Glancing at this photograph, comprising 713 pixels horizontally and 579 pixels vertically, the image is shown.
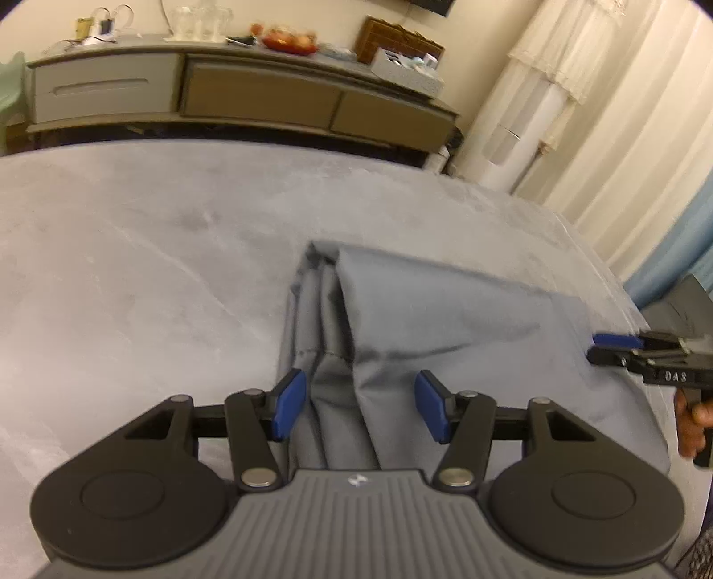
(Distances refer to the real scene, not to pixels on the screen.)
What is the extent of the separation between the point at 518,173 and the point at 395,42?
1004 mm

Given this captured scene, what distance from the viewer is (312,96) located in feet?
3.522

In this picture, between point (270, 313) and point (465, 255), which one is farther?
point (465, 255)

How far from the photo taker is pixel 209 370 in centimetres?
15.7

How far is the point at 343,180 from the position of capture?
33.2 cm

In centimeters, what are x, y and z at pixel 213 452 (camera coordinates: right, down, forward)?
(-6.6, 6.9, 13.0)

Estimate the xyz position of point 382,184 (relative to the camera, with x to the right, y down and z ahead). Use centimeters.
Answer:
(2.6, -12.9, 35.5)

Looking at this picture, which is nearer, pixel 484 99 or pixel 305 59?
pixel 305 59

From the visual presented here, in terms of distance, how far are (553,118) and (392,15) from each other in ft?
3.271

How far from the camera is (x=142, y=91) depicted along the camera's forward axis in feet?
2.644

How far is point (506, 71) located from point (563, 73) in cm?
33.1

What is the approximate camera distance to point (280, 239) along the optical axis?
0.242 m

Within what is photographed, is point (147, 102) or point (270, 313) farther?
point (147, 102)

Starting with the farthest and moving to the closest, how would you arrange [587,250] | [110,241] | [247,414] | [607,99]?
1. [607,99]
2. [587,250]
3. [110,241]
4. [247,414]

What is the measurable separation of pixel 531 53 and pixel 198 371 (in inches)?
74.51

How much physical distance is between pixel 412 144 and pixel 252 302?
1.431 meters

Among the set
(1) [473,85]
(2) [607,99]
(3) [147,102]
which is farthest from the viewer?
(1) [473,85]

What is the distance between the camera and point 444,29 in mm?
1266

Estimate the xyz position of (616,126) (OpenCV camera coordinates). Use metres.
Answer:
(1.364, -0.926, 1.184)

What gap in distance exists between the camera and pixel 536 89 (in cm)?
126.7

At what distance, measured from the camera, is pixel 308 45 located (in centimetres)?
101.4

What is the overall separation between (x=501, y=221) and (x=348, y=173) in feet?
0.707

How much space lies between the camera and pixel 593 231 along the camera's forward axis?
4.842ft
